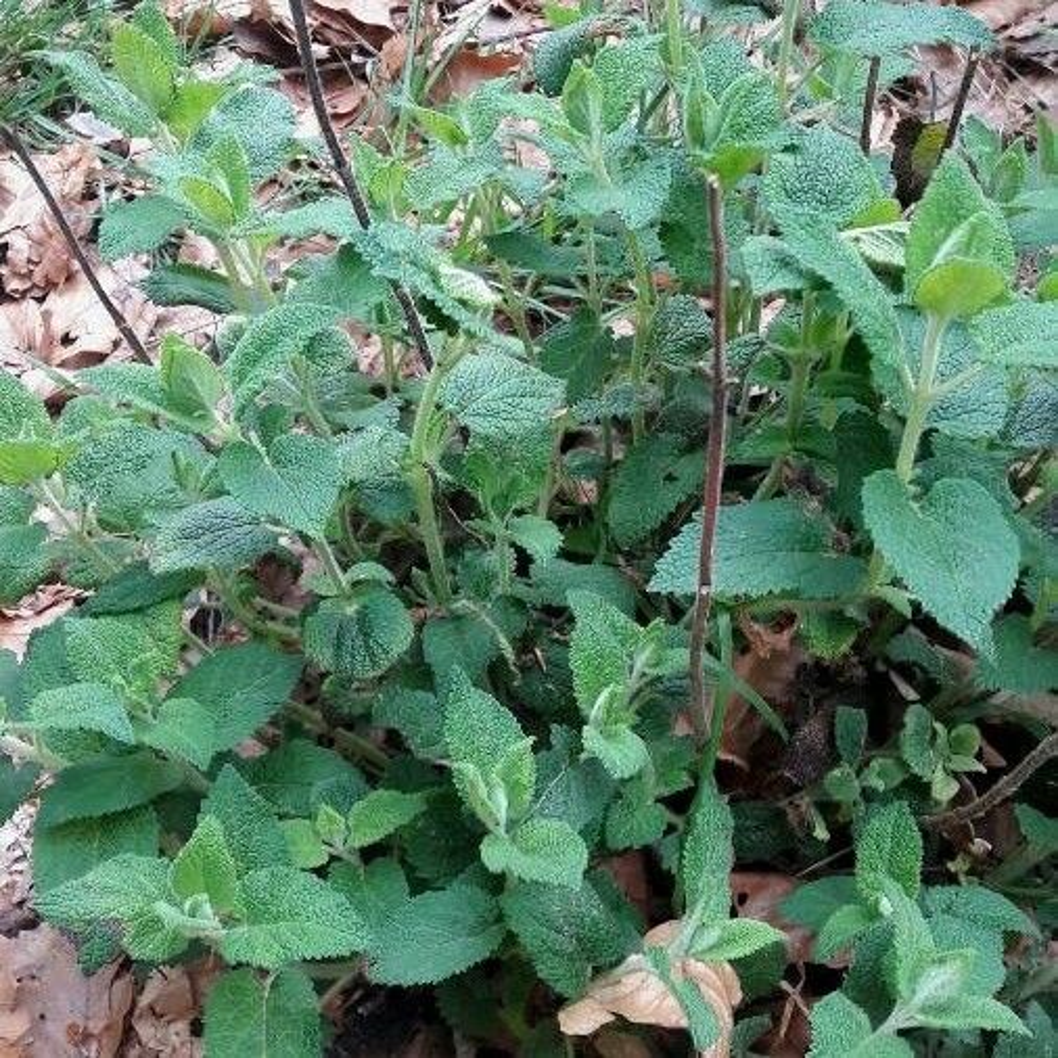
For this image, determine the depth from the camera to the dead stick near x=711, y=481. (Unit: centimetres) 58.9 centimetres or so.
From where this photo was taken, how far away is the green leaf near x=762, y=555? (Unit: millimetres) Roughly 661 millimetres.
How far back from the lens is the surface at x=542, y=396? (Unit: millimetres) Maybe 688 millimetres.
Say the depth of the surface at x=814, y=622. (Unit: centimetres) About 69.5 centimetres from the camera.
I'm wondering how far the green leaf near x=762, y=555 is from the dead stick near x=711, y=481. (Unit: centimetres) I get 7.9 centimetres.
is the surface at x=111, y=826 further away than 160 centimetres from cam No.
